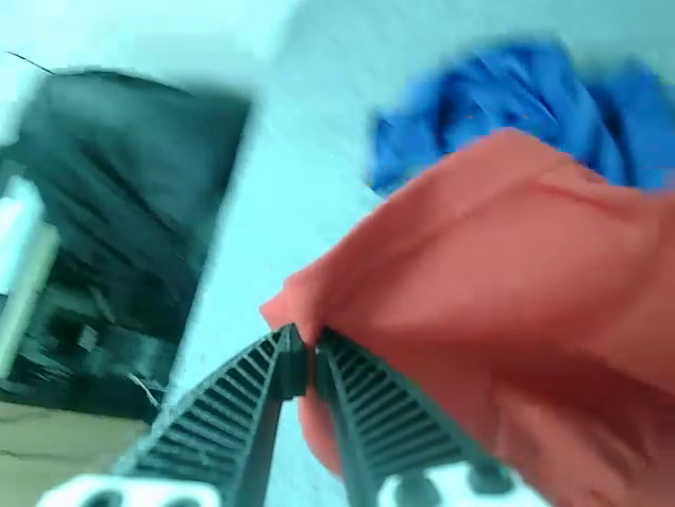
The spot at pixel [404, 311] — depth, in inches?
5.4 inches
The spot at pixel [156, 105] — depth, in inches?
26.4 inches
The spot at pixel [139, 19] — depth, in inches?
27.9 inches
